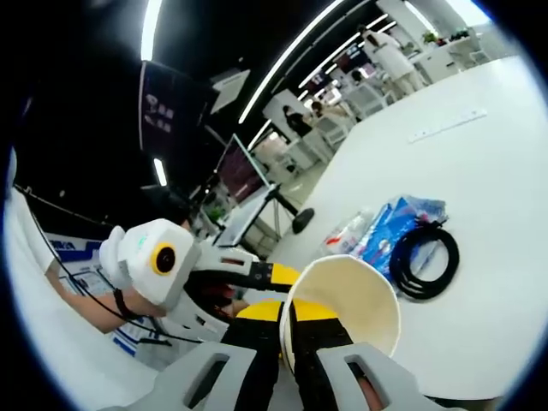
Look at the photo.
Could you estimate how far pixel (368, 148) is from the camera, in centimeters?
62.8 cm
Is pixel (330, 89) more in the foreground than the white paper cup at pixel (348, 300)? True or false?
false
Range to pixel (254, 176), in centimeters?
65.3 cm
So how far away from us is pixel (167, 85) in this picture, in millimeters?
410 mm
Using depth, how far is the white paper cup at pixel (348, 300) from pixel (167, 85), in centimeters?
74.1 cm
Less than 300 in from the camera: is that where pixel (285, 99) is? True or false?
true
